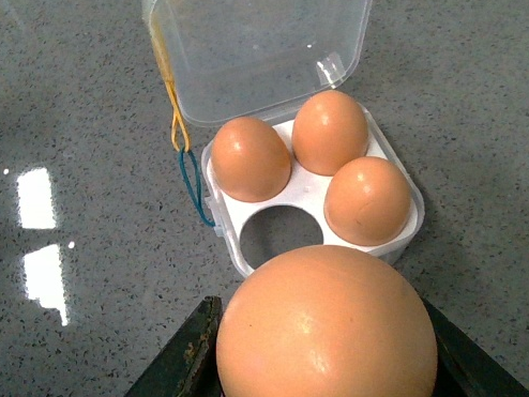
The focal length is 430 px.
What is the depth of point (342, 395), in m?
0.066
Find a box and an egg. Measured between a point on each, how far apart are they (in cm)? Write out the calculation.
Box: pixel (238, 258), depth ≈ 19.9 cm
Egg: pixel (325, 354), depth ≈ 6.8 cm
Gap in the image plane ≈ 2.4 cm
Depth gap = 19.9 − 6.8 = 13.1 cm
Straight-line distance = √(gap in the image plane² + depth gap²) = √(2.4² + 13.1²) = 13.3 cm
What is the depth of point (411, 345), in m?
0.072
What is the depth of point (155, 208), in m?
0.261
